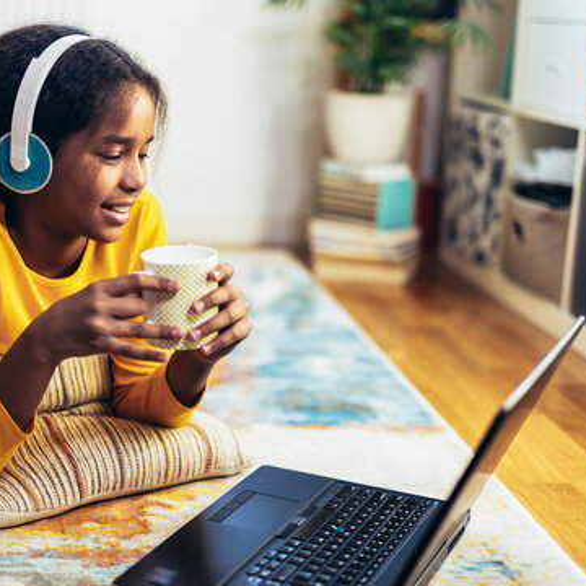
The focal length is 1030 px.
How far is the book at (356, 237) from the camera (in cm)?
280.9
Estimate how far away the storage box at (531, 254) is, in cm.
235.9
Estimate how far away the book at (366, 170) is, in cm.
281.6
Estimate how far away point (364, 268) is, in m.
2.814
